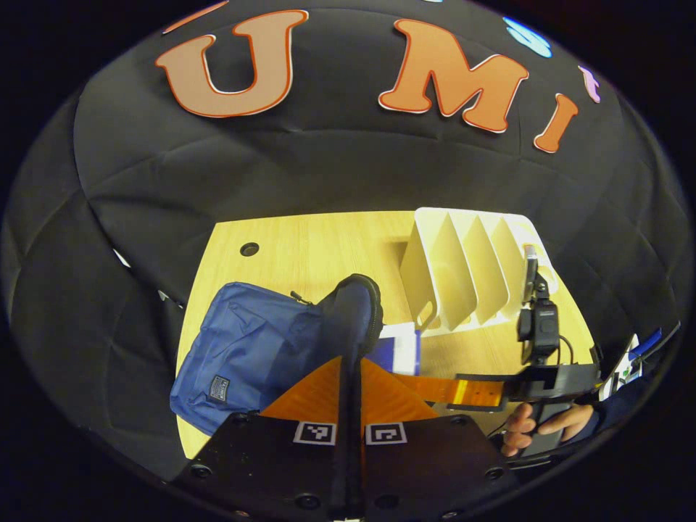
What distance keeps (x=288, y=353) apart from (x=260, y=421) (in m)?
0.312

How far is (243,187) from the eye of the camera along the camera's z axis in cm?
58.9

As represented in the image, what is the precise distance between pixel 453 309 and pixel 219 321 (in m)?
0.486

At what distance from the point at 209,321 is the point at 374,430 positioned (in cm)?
39.2

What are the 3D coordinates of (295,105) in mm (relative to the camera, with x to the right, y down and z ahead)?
(-110, -378, 381)

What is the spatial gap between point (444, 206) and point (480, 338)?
20.48 inches

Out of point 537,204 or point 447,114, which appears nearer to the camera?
point 447,114

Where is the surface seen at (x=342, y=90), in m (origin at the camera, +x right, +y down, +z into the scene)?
(-0.009, -0.402, 0.359)

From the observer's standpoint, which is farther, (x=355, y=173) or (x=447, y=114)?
(x=355, y=173)

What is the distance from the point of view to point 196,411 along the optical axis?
8.97 inches

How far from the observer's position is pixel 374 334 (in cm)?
15.7

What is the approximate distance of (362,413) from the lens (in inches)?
3.10

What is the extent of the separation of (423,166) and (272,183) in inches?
16.89

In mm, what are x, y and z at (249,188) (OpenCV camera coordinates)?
(-283, -238, 599)

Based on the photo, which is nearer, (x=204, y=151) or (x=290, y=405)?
(x=290, y=405)

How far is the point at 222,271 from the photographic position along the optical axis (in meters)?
0.577

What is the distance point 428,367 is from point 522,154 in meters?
0.770

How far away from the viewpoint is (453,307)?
47.8cm

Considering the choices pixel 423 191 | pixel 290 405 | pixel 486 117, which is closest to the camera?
pixel 290 405

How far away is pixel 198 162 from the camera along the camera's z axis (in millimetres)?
462

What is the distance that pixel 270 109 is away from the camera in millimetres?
379

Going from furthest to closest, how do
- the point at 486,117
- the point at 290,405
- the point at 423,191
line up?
the point at 423,191, the point at 486,117, the point at 290,405

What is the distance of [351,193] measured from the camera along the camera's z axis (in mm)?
671
